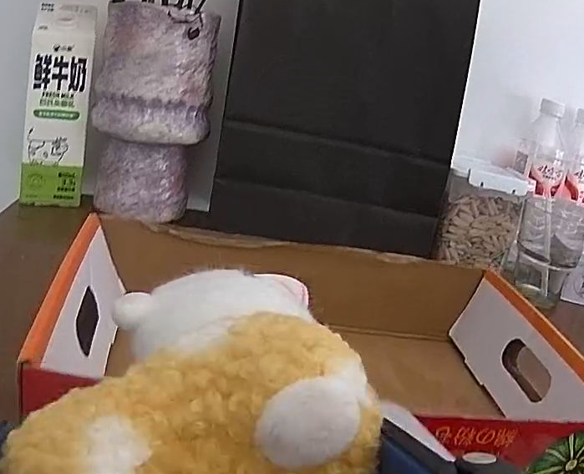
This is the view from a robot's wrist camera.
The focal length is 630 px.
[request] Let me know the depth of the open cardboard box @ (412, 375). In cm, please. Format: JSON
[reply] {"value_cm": 46.6}
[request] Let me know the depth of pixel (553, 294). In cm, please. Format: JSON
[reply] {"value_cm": 69.4}
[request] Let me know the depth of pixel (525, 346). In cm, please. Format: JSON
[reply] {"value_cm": 44.3}
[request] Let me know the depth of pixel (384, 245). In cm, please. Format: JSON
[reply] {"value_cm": 70.7}
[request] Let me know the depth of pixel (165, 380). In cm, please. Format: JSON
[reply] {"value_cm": 12.6}
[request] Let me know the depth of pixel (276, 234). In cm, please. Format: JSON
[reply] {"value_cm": 69.7}
